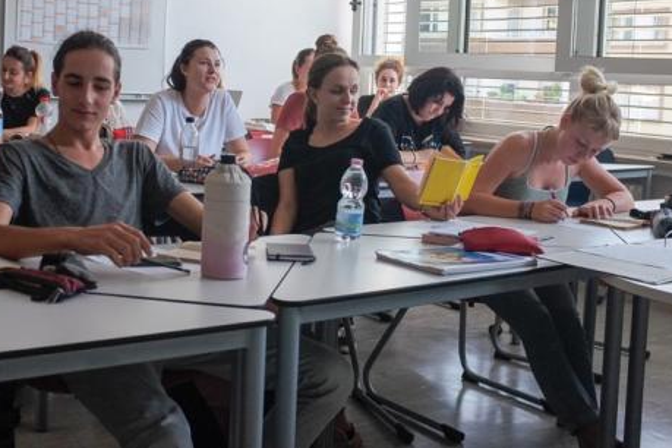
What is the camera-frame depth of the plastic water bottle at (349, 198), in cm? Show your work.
Opposite edges: (357, 158), (346, 240)
Physical size across the view ≈ 22.0 cm
Size in pixels = √((357 − 346)² + (240 − 158)²) = 83 px
Focal length ≈ 860 px
Distance from the camera = focal length × physical size / size in pixels = 860 × 22.0 / 83 = 228.0 cm
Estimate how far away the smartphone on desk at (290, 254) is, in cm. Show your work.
Opposite edges: (266, 251), (314, 254)
Physical size across the view ≈ 11.3 cm
Size in pixels = √((314 − 266)² + (254 − 251)²) = 48 px
Distance from the camera = focal length × physical size / size in pixels = 860 × 11.3 / 48 = 202.5 cm
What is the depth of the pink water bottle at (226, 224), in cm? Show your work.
Opposite edges: (231, 155), (222, 280)
Physical size across the view ≈ 25.0 cm
Size in pixels = √((231 − 222)² + (280 − 155)²) = 125 px
Distance from the camera = focal length × physical size / size in pixels = 860 × 25.0 / 125 = 172.0 cm
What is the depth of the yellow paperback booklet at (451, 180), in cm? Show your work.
Opposite edges: (420, 204), (483, 157)
Physical size across the view ≈ 22.6 cm
Size in pixels = √((483 − 420)² + (204 − 157)²) = 79 px
Distance from the camera = focal length × physical size / size in pixels = 860 × 22.6 / 79 = 246.0 cm
